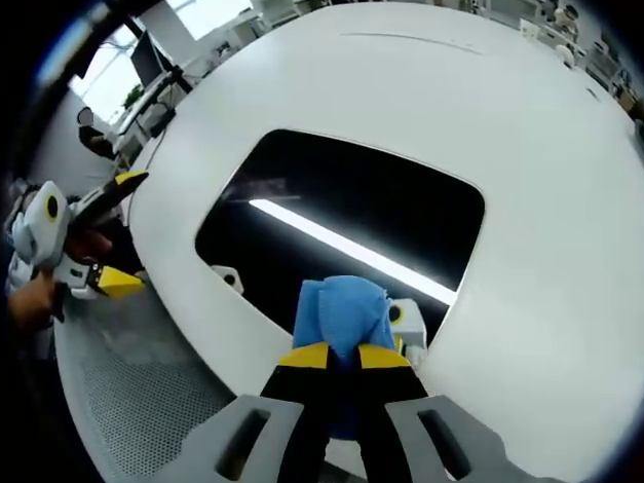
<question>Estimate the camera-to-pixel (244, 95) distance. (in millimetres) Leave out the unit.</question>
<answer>300</answer>
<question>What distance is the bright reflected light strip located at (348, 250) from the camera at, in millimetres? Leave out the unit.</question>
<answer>148</answer>
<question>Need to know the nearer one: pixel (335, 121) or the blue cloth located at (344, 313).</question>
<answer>blue cloth located at (344, 313)</answer>
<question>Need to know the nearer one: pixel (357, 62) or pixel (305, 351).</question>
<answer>pixel (305, 351)</answer>
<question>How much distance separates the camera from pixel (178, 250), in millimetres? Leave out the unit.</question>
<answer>216</answer>
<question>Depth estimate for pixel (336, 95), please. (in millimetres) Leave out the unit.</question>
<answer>221</answer>
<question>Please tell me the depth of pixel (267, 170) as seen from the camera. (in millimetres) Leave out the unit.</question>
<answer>200</answer>
